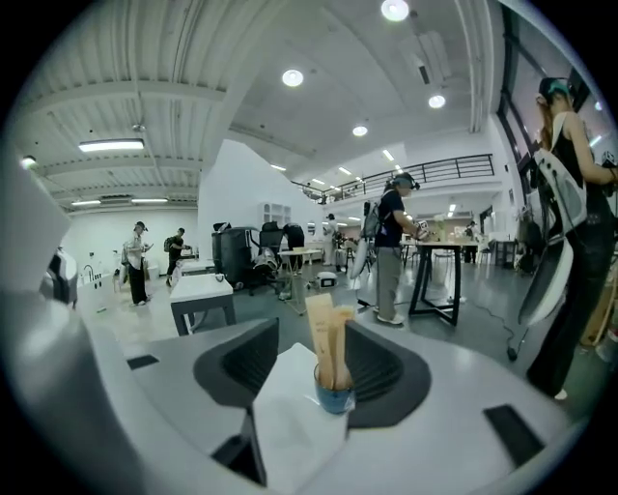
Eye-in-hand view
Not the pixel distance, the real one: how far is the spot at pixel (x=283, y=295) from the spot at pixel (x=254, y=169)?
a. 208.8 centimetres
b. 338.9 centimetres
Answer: b
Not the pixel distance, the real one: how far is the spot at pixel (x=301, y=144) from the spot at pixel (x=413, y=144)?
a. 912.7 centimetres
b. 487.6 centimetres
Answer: b
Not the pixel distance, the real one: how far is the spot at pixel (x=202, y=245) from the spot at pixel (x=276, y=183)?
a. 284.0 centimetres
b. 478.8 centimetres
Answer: a
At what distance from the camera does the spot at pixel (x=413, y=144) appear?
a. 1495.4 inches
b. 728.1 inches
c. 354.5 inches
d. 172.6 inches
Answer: d
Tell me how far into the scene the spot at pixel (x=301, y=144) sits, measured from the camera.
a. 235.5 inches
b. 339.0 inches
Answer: a
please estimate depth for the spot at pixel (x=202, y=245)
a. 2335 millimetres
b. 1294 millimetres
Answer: a
